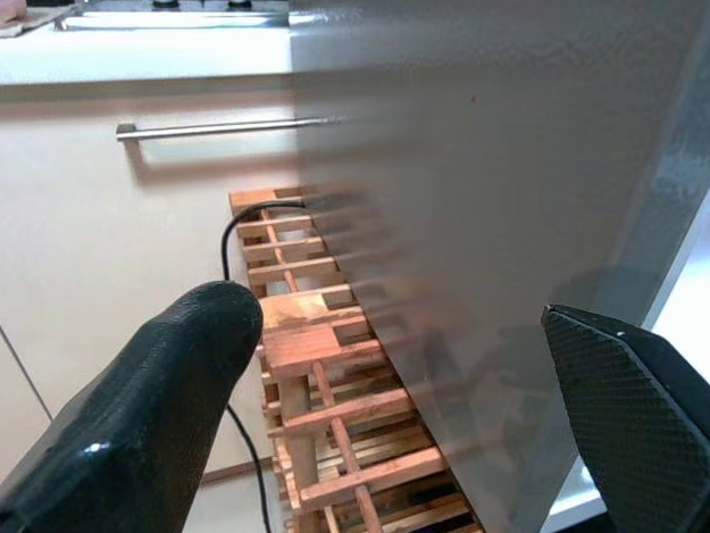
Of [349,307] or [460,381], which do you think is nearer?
[460,381]

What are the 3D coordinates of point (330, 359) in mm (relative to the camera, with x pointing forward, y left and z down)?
(313, 17, 63)

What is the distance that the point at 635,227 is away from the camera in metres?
0.110

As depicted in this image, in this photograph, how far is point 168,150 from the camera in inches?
18.70

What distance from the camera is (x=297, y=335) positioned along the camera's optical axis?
32.7 centimetres

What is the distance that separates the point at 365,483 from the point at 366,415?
0.047 m

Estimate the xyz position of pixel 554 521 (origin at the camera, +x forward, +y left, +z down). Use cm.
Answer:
(20.2, -8.8, 11.3)

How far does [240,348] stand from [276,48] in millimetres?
425

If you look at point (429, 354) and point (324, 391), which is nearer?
point (429, 354)

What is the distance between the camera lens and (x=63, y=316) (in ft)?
1.784

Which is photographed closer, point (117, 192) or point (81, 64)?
point (81, 64)

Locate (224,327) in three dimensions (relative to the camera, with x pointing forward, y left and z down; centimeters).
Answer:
(8.3, 2.4, 1.1)

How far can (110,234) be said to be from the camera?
50.5 centimetres

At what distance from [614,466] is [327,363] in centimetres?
24.6

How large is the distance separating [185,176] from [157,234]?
0.078m

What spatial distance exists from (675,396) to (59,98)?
0.508m

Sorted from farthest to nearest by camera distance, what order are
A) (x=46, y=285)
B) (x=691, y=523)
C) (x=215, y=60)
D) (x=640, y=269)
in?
(x=46, y=285) → (x=215, y=60) → (x=640, y=269) → (x=691, y=523)

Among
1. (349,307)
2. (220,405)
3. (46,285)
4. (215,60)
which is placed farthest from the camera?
(46,285)

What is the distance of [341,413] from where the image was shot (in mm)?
275

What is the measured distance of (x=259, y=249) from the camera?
0.429 meters

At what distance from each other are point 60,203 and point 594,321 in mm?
526

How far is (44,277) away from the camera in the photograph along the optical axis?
0.510 metres

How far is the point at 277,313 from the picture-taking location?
1.130 feet
